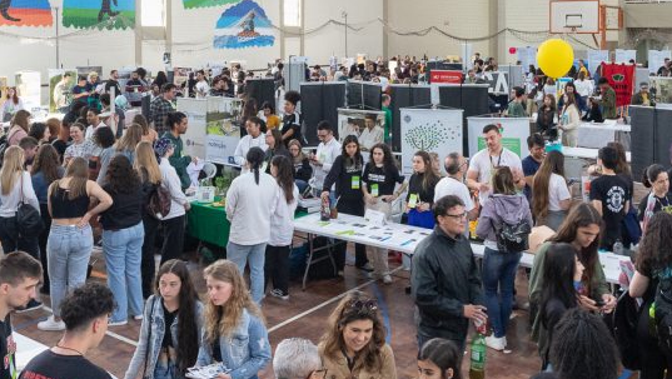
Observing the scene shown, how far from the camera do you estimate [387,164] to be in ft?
24.9

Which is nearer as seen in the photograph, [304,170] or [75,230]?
[75,230]

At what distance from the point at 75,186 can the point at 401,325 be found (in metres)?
2.76

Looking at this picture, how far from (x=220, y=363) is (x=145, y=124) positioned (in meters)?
3.97

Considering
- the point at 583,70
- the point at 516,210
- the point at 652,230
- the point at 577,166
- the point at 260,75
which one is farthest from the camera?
the point at 260,75

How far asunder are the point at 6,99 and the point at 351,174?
383 inches

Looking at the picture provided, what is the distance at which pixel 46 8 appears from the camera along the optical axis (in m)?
17.5

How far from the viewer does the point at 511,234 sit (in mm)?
5452

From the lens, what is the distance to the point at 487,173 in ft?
23.7

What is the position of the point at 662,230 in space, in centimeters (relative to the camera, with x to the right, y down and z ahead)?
(164, 21, 396)

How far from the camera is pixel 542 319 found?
4.13 m

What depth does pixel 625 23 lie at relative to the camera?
23351mm

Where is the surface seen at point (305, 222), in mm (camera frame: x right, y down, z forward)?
(-273, 297, 7456)

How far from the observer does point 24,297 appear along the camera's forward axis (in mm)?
3024

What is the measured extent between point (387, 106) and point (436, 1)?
53.5 feet

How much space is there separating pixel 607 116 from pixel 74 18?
11737 millimetres

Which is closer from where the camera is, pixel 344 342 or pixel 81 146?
pixel 344 342

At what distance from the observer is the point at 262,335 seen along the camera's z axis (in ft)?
12.0

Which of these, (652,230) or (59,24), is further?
(59,24)

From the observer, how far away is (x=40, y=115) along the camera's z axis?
15.6 metres

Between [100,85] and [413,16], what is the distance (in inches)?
583

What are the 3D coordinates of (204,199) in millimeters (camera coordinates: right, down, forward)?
(-1334, 95, 8219)

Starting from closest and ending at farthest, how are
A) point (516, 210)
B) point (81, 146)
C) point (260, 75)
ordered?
1. point (516, 210)
2. point (81, 146)
3. point (260, 75)
